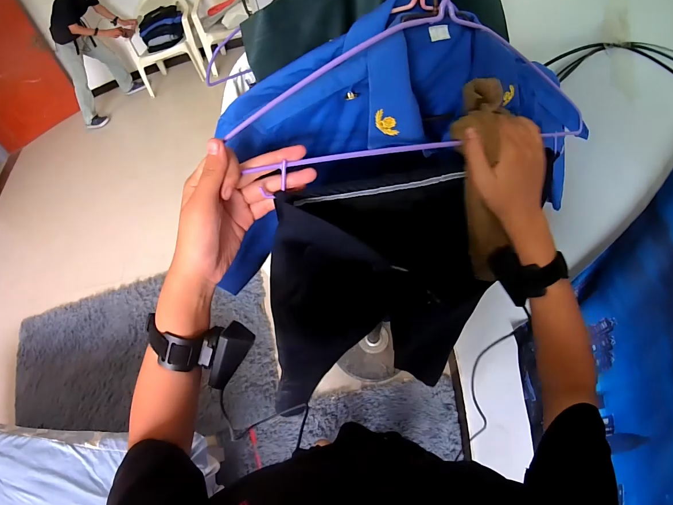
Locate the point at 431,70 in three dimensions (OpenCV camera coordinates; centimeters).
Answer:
(10.7, -19.3, 33.1)

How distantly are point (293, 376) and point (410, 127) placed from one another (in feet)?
1.747

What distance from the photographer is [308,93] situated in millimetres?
303

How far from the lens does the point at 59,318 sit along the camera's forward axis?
1520mm

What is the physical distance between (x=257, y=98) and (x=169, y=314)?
22.4 centimetres

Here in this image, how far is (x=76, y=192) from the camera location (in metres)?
2.053

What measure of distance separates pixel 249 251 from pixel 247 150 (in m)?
0.152

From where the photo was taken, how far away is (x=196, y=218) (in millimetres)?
258

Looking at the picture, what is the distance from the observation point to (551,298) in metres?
0.322

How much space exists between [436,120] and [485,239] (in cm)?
15.1

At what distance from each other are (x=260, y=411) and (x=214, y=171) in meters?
1.258

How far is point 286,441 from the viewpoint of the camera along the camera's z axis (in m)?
1.230

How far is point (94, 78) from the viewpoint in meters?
2.230

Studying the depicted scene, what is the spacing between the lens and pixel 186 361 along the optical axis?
0.957ft

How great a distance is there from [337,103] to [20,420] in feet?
7.519

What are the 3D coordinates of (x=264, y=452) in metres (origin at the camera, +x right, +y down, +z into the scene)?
(-0.262, 0.780, 1.204)

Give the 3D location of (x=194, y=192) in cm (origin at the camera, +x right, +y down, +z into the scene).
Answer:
(-11.0, -4.9, 25.9)

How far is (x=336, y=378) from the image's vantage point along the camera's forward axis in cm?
136.5
